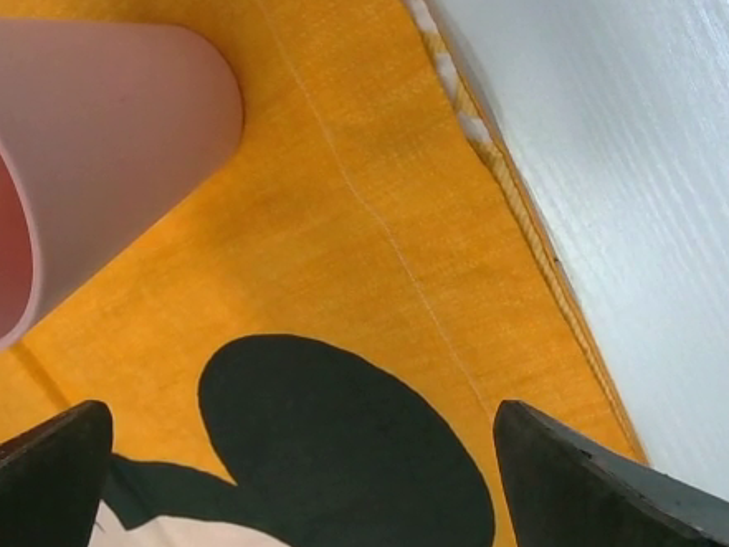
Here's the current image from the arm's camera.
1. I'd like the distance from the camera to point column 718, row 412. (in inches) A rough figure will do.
10 in, roughly.
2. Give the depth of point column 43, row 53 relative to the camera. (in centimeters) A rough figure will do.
The camera is 16 cm from point column 43, row 53.
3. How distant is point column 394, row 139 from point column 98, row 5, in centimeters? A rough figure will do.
It's about 13 cm.
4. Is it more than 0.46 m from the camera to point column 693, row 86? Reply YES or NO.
NO
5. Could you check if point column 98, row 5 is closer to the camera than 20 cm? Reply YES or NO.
NO
